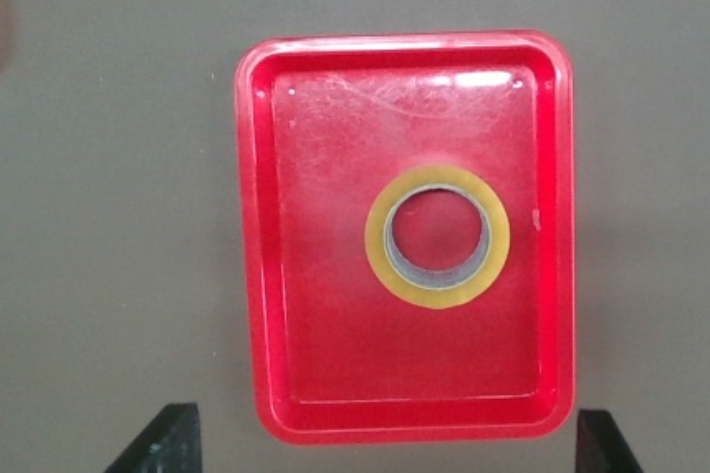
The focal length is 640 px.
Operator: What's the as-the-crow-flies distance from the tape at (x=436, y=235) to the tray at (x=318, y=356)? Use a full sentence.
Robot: The actual distance between the tape at (x=436, y=235) and the tray at (x=318, y=356) is close to 14.8 centimeters.
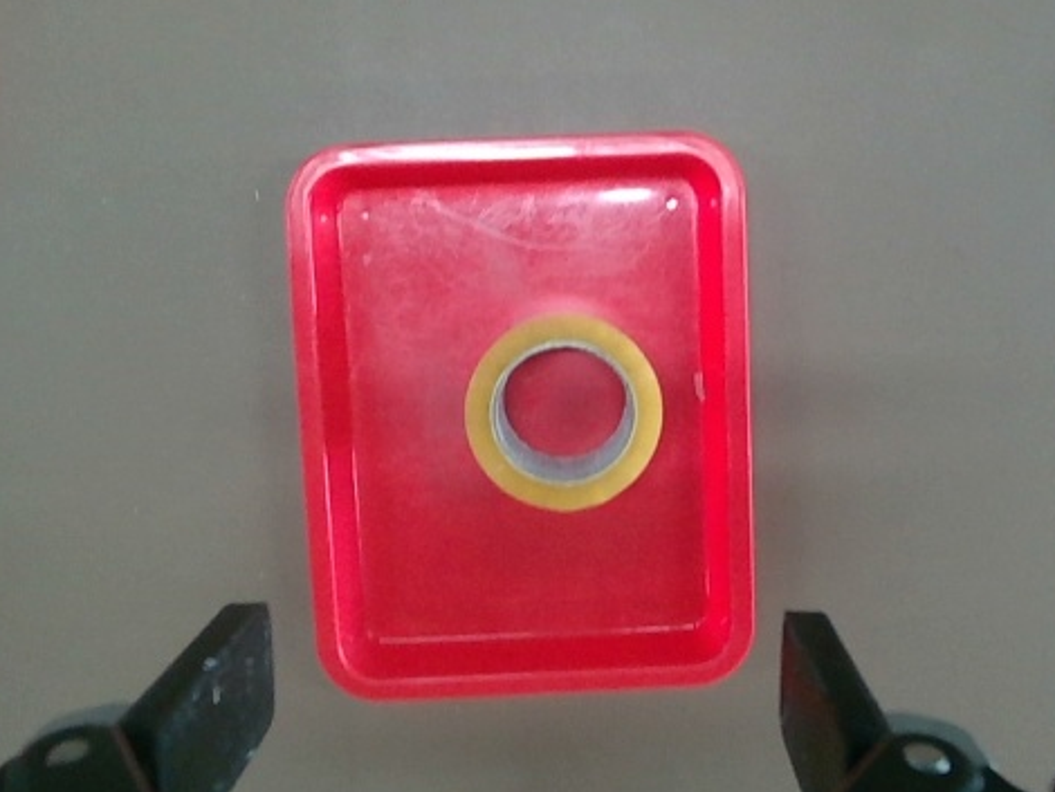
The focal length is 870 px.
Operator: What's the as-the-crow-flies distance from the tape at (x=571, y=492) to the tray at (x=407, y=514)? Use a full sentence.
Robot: The actual distance between the tape at (x=571, y=492) and the tray at (x=407, y=514) is close to 11.9 centimeters.
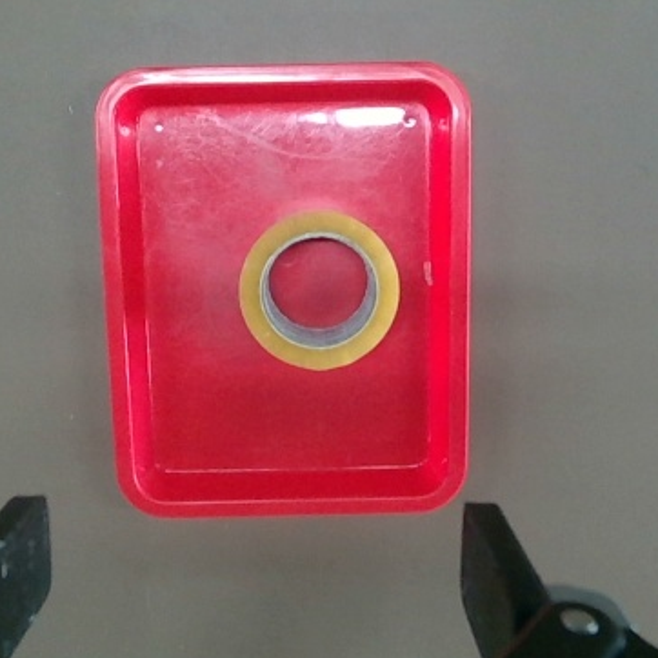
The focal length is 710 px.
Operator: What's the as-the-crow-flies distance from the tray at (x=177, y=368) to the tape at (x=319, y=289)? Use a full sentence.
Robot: The actual distance between the tray at (x=177, y=368) and the tape at (x=319, y=289) is close to 12.7 centimeters.
